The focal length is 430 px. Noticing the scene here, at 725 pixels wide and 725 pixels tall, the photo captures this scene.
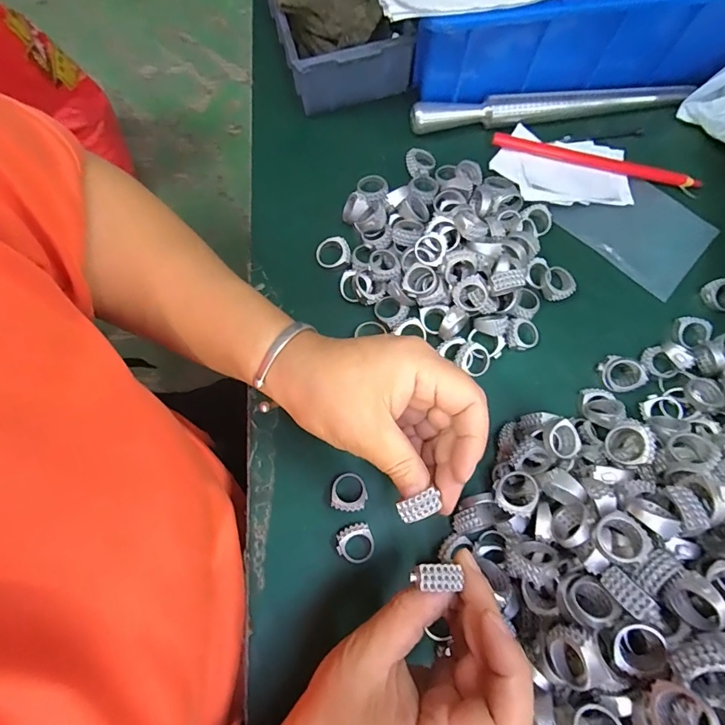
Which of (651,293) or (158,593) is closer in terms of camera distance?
(158,593)

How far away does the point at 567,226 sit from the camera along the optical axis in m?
0.331

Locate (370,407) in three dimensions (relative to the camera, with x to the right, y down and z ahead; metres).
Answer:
(0.004, 0.022, 0.207)

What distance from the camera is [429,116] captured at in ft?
1.111

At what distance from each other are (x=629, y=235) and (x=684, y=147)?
0.099 metres

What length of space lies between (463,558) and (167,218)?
246mm

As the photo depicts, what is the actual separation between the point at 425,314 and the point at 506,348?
0.205 ft

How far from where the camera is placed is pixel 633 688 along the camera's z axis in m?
0.194

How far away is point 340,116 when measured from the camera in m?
0.361

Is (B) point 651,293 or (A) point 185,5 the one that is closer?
(B) point 651,293

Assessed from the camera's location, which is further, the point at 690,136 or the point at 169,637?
the point at 690,136

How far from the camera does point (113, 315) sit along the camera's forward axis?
0.820 ft

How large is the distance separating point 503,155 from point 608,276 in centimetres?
12.4

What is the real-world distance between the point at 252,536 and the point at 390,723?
0.135 meters

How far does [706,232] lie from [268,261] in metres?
0.337

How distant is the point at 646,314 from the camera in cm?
31.6

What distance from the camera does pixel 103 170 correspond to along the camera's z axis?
24.3 centimetres

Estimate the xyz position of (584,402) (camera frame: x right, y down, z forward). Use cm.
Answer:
(15.1, 2.7, 29.3)

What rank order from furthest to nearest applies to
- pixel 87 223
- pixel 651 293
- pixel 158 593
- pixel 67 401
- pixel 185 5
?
pixel 185 5
pixel 651 293
pixel 87 223
pixel 158 593
pixel 67 401

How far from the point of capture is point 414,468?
0.217 m

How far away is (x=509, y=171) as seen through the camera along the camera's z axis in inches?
13.24

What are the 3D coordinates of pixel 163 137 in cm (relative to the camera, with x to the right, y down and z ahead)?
(-60.0, -67.9, 129.9)

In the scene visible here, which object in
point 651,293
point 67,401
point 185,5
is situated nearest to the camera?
point 67,401
